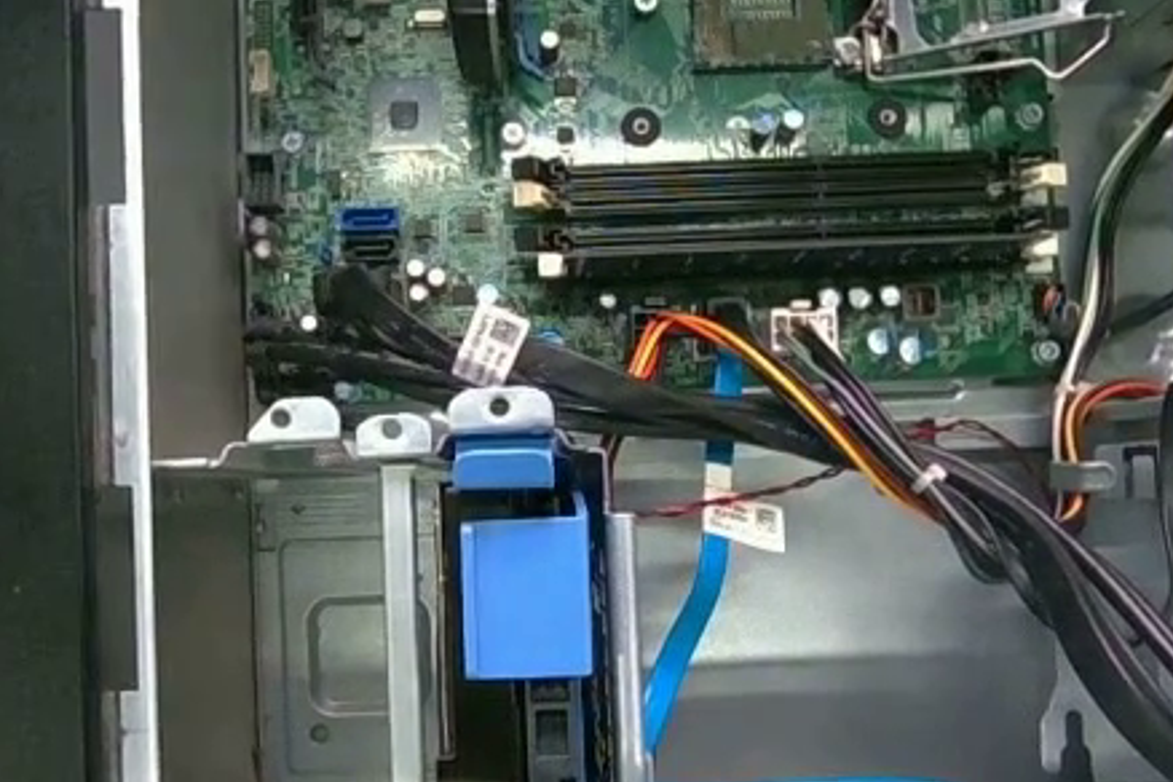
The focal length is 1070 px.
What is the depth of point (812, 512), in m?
0.33
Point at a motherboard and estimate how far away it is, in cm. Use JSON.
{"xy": [561, 81], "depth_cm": 32.2}
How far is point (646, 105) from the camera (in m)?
0.32
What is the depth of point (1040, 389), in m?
0.32
